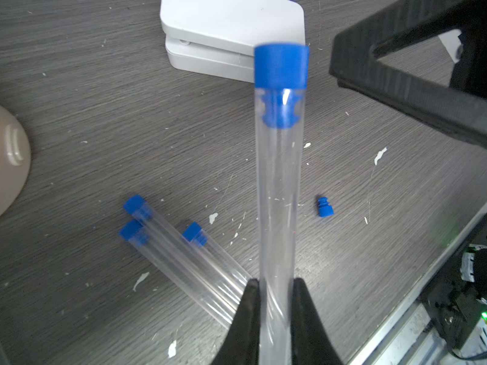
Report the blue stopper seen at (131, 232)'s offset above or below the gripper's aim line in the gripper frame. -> 1.1 in down
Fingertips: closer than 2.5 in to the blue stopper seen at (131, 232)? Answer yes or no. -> No
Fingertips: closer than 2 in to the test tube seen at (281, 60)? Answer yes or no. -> No
